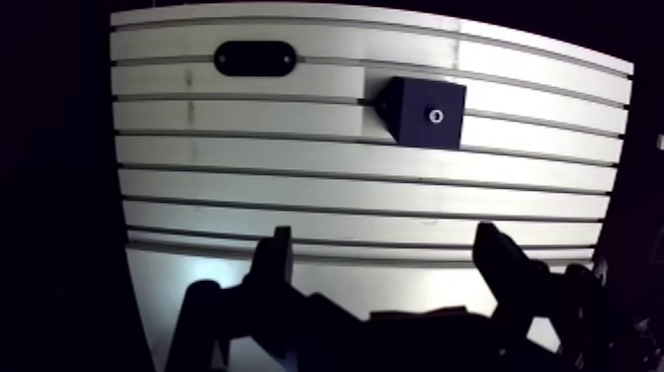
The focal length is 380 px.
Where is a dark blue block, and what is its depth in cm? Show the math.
Location: (425, 112)
Edges: (414, 146), (421, 79)
Size in the image = sqrt((421 - 414)^2 + (146 - 79)^2) = 67 px
Physical size ≈ 7.6 cm
Distance = focal length * physical size / size in the image = 380 * 7.6 / 67 = 43.1 cm
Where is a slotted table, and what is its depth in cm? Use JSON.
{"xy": [295, 188], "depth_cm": 51.4}
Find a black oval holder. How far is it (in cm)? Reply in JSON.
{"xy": [254, 58], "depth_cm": 44.3}
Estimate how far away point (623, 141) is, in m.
0.52
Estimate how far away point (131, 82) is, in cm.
46.4
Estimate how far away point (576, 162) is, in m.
0.49
